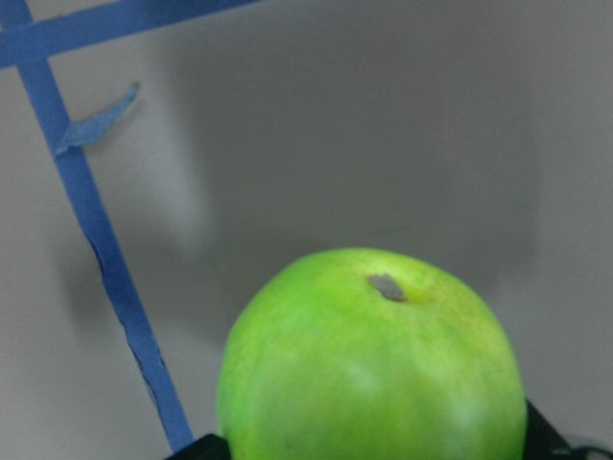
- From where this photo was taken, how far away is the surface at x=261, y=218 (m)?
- 0.146 meters
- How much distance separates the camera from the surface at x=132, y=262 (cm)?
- 14.8 centimeters
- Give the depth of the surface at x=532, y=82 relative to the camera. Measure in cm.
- 14.0 centimeters
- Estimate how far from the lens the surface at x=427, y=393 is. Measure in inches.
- 4.7 inches
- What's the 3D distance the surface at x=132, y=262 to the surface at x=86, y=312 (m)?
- 0.025 meters
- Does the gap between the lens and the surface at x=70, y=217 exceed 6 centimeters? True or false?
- true
